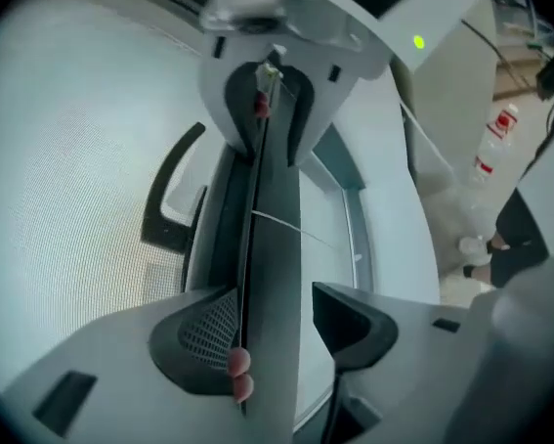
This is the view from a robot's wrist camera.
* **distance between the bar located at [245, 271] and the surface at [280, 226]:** 5 centimetres
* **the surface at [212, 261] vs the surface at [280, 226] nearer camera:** The surface at [212, 261]
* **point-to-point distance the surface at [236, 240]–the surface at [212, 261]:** 2 centimetres
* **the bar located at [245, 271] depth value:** 10 centimetres
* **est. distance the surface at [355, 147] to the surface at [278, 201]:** 57 centimetres
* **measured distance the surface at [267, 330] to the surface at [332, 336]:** 6 centimetres
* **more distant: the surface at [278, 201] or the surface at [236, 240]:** The surface at [278, 201]
